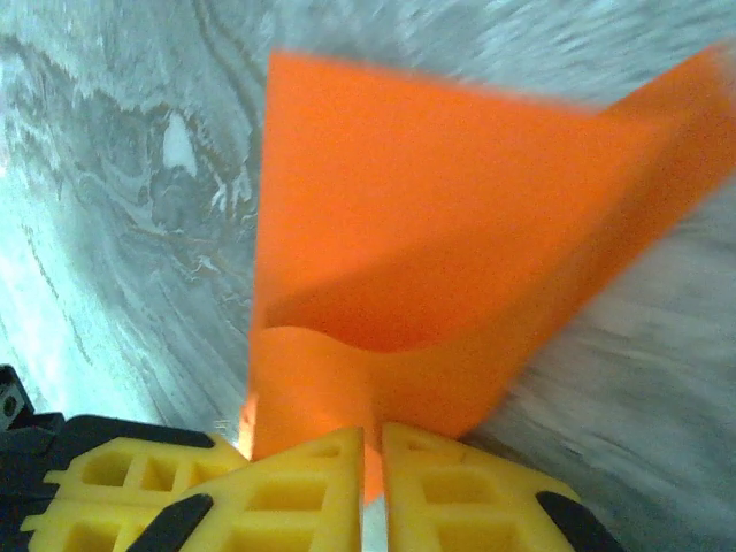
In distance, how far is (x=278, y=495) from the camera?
7.2cm

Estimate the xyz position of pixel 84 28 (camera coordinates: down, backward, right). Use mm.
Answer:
(-96, -171, -110)

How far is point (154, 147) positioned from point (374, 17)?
9.9 cm

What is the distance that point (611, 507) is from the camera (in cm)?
6.9

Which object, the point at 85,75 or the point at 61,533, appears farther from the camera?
the point at 85,75

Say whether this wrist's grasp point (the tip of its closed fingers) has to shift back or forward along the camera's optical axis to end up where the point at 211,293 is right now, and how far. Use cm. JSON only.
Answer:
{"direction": "forward", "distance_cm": 4.7}

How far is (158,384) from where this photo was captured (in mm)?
183

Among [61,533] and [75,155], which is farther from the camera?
[75,155]

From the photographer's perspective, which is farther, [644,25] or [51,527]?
[51,527]

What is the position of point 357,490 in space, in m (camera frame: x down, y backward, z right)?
(0.032, -0.066, -0.002)

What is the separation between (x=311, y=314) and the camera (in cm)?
10.4

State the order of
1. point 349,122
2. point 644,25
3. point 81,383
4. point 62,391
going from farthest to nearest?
point 62,391 > point 81,383 > point 349,122 > point 644,25

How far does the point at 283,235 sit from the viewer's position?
0.11 metres

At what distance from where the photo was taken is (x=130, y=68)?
0.496 feet

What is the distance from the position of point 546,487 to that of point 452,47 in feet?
0.23

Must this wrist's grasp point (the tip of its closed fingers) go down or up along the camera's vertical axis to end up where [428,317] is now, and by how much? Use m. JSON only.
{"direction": "up", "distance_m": 0.028}

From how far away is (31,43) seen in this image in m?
0.21

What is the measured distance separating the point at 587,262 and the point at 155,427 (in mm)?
121

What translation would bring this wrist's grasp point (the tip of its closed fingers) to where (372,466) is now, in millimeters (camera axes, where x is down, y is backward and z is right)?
(7, -7, -1)

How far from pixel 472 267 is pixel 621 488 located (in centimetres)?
4.0

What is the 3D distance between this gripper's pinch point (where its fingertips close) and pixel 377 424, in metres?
0.004

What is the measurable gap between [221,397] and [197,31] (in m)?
0.11

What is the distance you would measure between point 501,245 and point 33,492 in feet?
0.38

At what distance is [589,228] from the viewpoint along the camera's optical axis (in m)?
0.06

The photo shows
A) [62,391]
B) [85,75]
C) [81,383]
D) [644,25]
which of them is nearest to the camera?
[644,25]

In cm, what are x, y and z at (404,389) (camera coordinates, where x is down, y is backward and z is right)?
(2.2, -8.7, 0.7)

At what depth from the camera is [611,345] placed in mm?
65
